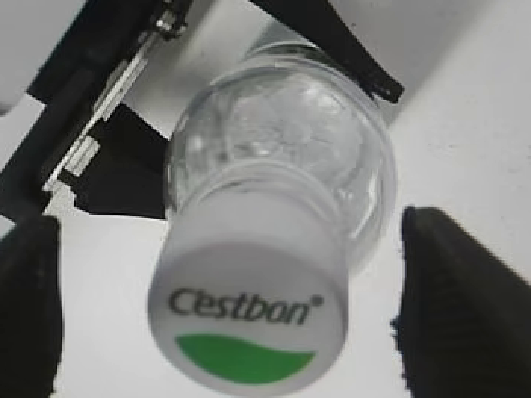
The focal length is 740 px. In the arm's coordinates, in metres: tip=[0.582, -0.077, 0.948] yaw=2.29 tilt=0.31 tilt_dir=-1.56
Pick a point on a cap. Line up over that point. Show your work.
Cap: at (245, 310)
Where the gripper would land: (230, 271)
Error right in the image ~ 0.004 m
Error up in the image ~ -0.003 m
Image right, in the arm's axes = (cos(yaw), sin(yaw)) = (cos(2.29), sin(2.29)) = (-0.659, 0.752)
Image up, in the arm's axes = (-sin(yaw), cos(yaw)) = (-0.752, -0.659)
Move = error right * image right + error up * image up = 0.004 * (-0.659, 0.752) + (-0.003) * (-0.752, -0.659) = (0.000, 0.005) m
Goal = tip + move = (0.582, -0.077) + (0.000, 0.005) = (0.582, -0.072) m
Distance to move = sqrt(0.000**2 + 0.005**2) = 0.005 m
Already lined up (within 0.02 m)? 0.005 < 0.02, so yes
